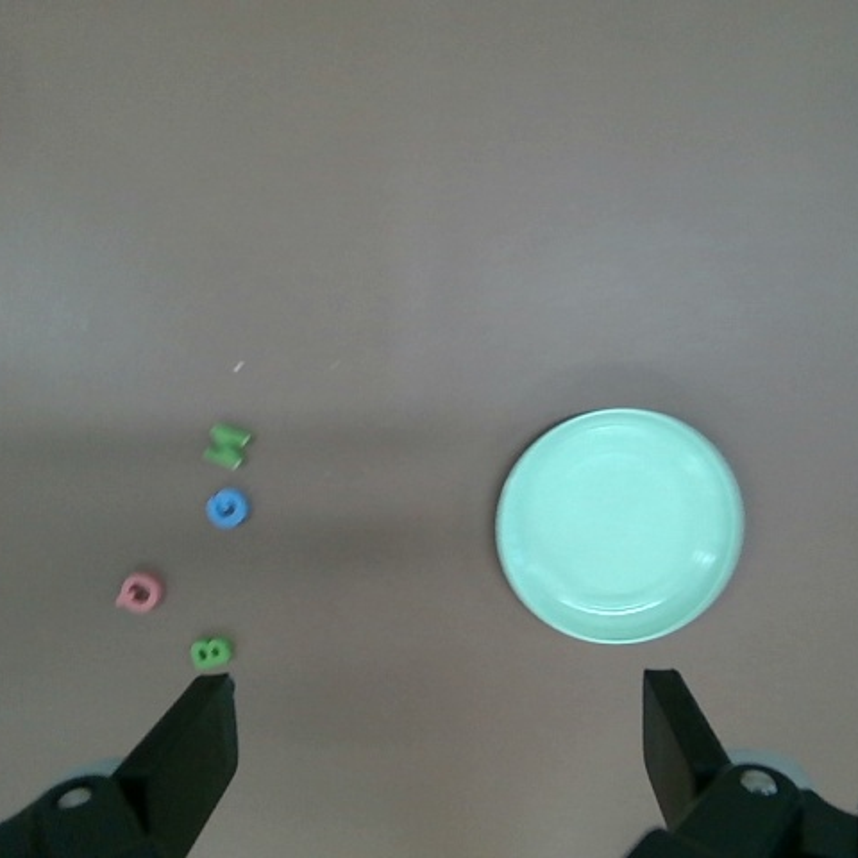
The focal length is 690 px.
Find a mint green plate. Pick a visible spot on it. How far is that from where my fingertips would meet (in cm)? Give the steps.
Where the fingertips would meet: at (439, 683), depth ≈ 16.4 cm
Mint green plate: at (621, 508), depth ≈ 58.3 cm
Forward = object depth - fingertip depth = 58.3 - 16.4 = 41.9 cm
Right of the fingertips ≈ 12.5 cm
Down from the fingertips ≈ 0.5 cm
Total distance = √(forward² + right² + down²) = √(41.9² + 12.5² + 0.5²) = 43.7 cm
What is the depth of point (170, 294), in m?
0.573
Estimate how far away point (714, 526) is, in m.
0.577
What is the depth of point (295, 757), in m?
0.618
